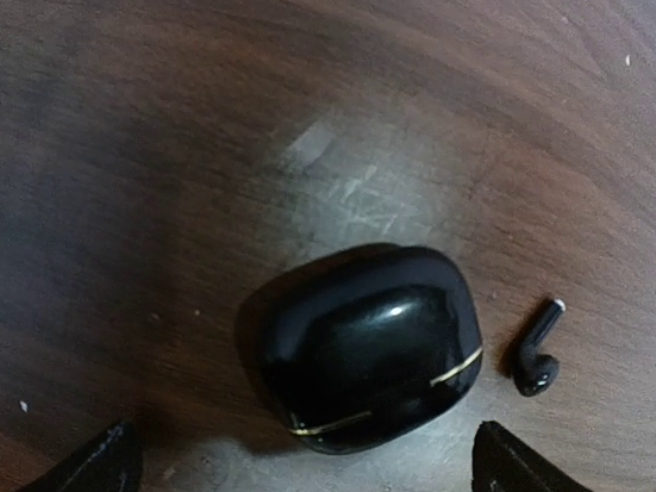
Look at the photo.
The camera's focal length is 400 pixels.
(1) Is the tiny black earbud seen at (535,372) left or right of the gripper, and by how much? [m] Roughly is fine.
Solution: right: 0.07 m
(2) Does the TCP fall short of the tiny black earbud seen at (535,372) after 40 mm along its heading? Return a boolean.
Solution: false
